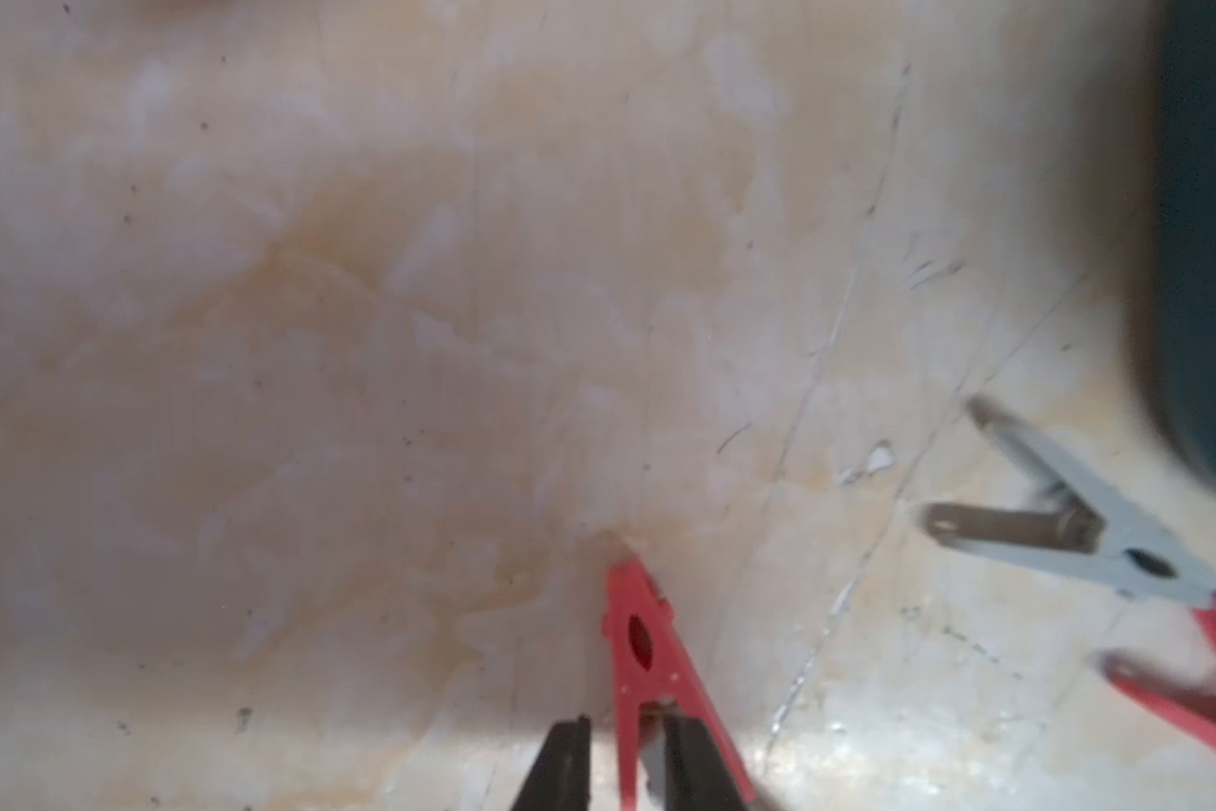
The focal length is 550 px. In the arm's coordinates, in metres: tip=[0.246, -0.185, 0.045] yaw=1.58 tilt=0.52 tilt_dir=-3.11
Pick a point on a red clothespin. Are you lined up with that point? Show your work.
Red clothespin: at (654, 673)
Spot straight below the gripper: (623, 682)
Gap right in the image ≈ 0.007 m
Gap up in the image ≈ 0.002 m
Image right, in the arm's axes = (cos(yaw), sin(yaw)) = (cos(1.58), sin(1.58)) = (-0.009, 1.000)
Image up, in the arm's axes = (-sin(yaw), cos(yaw)) = (-1.000, -0.009)
Move = gap right × image right + gap up × image up = 0.007 × (-0.009, 1.000) + 0.002 × (-1.000, -0.009) = (-0.002, 0.007) m
New position = tip + move = (0.246, -0.185) + (-0.002, 0.007) = (0.244, -0.178) m
Length of the move = √((-0.002)² + 0.007²) = 0.007 m
Lined up (within 0.02 m)? 0.007 < 0.02, so yes
